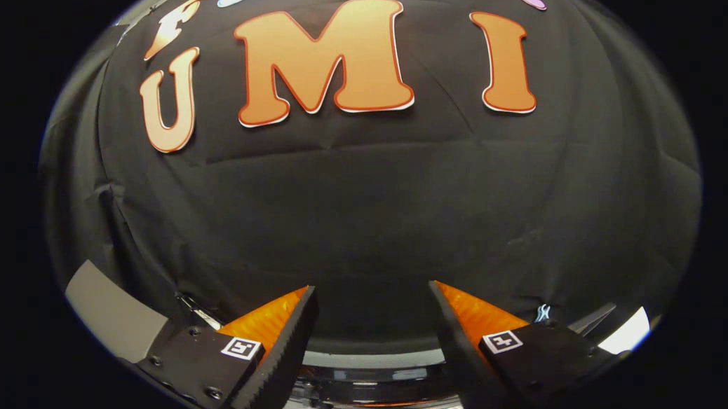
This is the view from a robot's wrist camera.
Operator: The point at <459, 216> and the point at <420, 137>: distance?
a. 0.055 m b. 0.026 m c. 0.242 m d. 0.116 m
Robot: c
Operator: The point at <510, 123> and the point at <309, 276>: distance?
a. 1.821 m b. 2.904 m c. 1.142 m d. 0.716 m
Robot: d
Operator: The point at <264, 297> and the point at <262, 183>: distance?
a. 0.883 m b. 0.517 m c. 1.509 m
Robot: b
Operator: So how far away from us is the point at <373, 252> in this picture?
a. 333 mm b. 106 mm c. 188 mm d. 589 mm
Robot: d
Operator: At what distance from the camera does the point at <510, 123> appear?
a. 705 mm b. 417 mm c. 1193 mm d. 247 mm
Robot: b
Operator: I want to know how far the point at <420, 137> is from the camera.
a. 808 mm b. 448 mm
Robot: b
